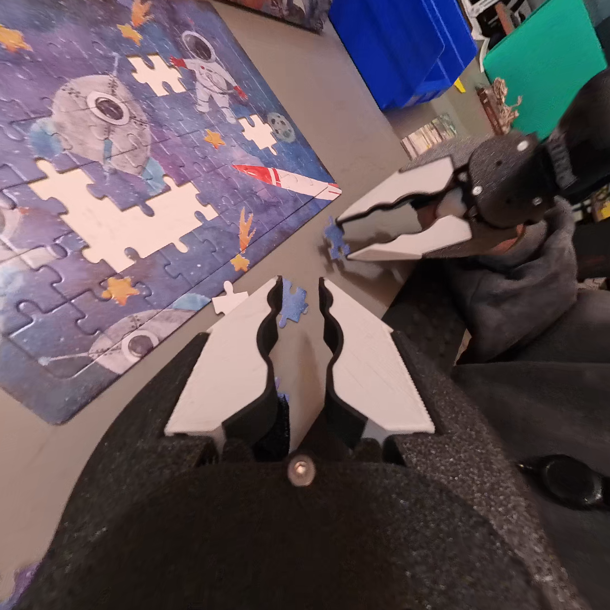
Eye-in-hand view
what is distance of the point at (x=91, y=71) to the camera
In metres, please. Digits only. 0.169
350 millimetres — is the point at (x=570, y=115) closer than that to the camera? Yes.
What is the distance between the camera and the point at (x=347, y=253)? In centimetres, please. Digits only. 24.5
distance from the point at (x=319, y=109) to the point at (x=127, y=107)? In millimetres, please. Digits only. 214
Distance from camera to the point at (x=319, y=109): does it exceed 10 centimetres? Yes.
